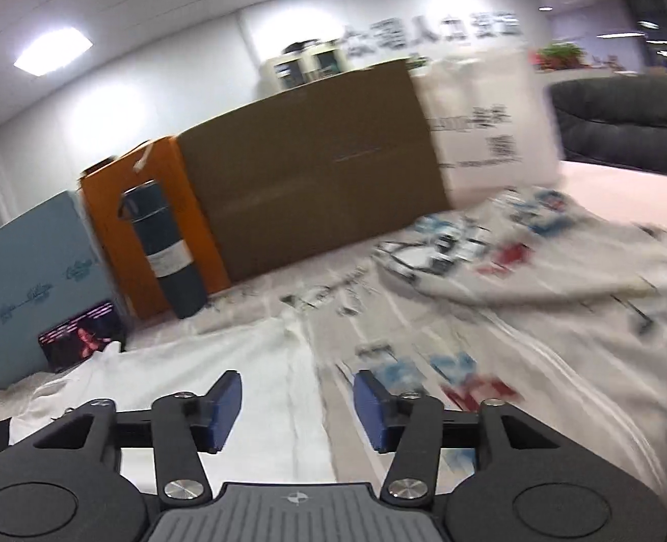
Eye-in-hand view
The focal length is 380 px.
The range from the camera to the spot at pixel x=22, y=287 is 48.3 cm.
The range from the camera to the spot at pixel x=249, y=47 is 357.1 cm.
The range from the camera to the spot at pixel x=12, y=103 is 264.1 cm.
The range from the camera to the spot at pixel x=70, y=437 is 6.2 cm.
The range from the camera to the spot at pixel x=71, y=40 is 224.9 cm.
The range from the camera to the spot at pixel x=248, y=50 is 358.5 cm.
